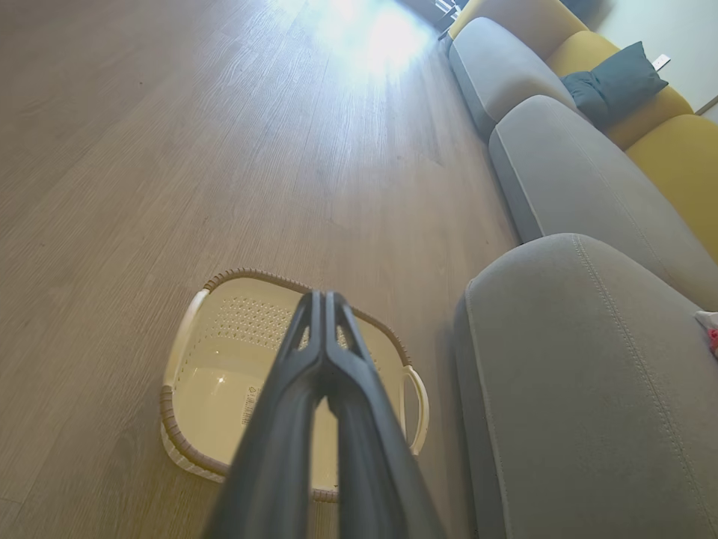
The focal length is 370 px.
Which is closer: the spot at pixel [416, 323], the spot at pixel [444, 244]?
The spot at pixel [416, 323].
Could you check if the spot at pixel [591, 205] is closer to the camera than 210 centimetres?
Yes.
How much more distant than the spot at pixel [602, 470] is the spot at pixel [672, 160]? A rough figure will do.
Approximately 107 centimetres.
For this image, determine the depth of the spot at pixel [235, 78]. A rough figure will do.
Approximately 97 centimetres.
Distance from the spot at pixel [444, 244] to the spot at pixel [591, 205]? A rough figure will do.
Approximately 45 centimetres.
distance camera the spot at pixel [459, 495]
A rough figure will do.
Approximately 62 centimetres.
